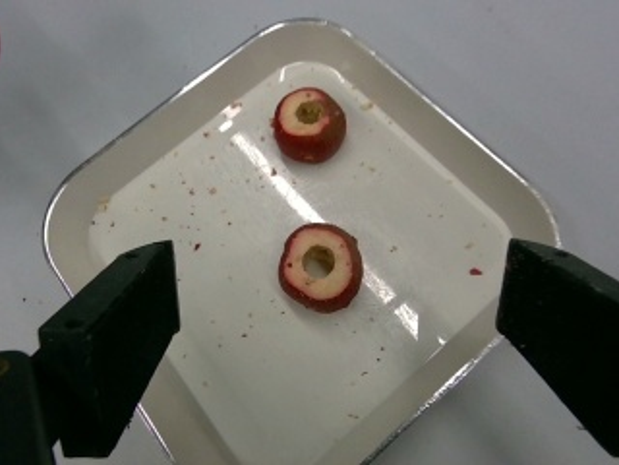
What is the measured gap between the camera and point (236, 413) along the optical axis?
14.8 cm

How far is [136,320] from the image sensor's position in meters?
0.08

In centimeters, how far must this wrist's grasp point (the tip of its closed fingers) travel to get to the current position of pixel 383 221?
5.8

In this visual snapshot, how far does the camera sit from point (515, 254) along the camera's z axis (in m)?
0.09

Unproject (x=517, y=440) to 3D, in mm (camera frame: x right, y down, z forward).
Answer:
(69, 69, 140)

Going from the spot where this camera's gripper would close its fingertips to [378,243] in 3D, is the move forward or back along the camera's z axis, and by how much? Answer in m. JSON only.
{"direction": "forward", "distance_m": 0.050}

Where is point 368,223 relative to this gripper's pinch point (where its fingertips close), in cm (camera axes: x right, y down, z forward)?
(1.6, -1.0, 5.2)

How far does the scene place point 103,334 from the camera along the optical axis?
6.5cm

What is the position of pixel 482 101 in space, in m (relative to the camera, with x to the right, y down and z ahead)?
(0.074, -0.056, 0.180)

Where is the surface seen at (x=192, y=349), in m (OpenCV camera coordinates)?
(-0.044, 0.044, 0.156)

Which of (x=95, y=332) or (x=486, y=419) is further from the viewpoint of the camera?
(x=486, y=419)

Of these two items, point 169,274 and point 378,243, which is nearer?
point 169,274

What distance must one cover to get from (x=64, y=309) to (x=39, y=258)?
133mm

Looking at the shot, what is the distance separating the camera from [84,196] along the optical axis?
172mm

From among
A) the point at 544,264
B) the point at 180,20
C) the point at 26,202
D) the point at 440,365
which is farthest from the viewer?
the point at 180,20

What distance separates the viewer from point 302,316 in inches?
6.15

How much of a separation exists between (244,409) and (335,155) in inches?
4.10

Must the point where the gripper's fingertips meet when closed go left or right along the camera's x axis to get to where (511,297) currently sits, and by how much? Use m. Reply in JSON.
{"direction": "right", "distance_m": 0.038}

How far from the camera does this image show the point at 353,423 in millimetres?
143

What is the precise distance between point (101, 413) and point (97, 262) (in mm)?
121

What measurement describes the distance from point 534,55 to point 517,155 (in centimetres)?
5.1

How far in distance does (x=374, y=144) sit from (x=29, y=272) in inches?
6.12

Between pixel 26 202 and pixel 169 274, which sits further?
pixel 26 202

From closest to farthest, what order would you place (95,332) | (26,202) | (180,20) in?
(95,332) < (26,202) < (180,20)

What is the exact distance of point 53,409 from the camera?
63 mm

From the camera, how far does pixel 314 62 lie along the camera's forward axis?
191 millimetres

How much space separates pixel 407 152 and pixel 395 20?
0.236ft
